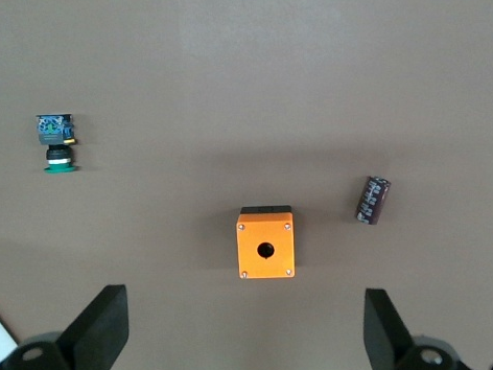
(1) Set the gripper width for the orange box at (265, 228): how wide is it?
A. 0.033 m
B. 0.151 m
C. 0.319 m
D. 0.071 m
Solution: D.
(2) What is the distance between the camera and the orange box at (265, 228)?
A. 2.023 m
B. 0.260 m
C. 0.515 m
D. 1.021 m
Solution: C.
